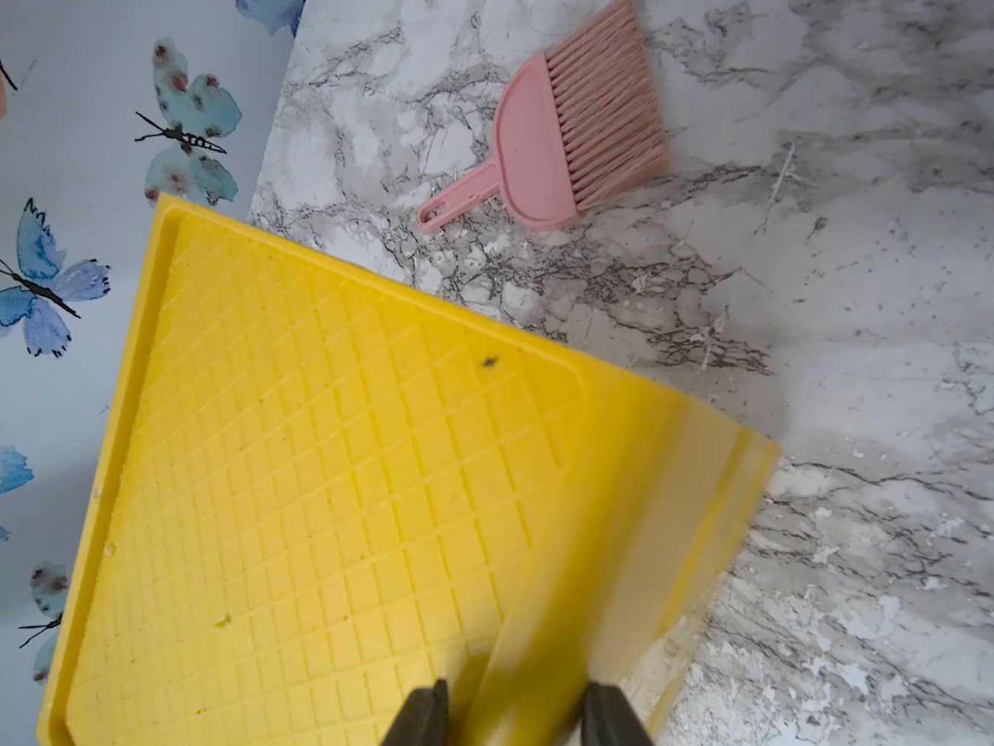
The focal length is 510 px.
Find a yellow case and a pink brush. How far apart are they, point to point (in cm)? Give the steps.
Yellow case: pixel (395, 497), depth: about 10.9 cm
Pink brush: pixel (581, 140), depth: about 33.0 cm
Difference in the image plane: about 20.6 cm
Depth difference = 33.0 - 10.9 = 22.1 cm
Distance = sqrt(difference in the image plane^2 + depth difference^2) = sqrt(20.6^2 + 22.1^2) = 30.2 cm
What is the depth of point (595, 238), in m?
0.329
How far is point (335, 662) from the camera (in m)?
0.118
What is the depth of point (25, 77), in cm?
44.2
